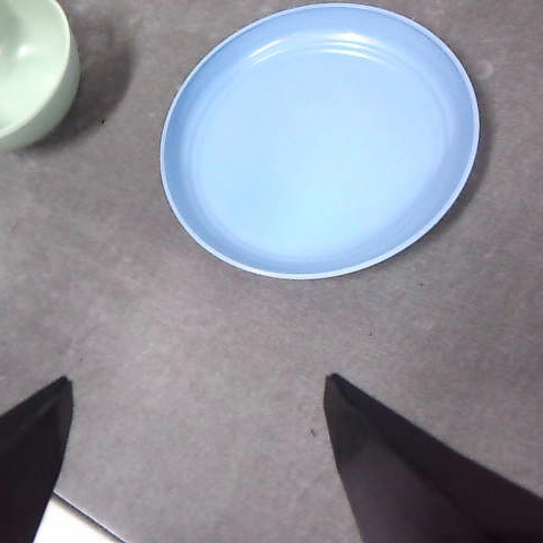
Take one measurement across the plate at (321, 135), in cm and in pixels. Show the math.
True span ~ 20.1 cm
Edges: (160, 173), (477, 109)
Span in pixels = sqrt((477 - 160)**2 + (173 - 109)**2) = 323 px
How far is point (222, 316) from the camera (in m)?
0.338
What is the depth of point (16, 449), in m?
0.092
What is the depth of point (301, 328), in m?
0.321
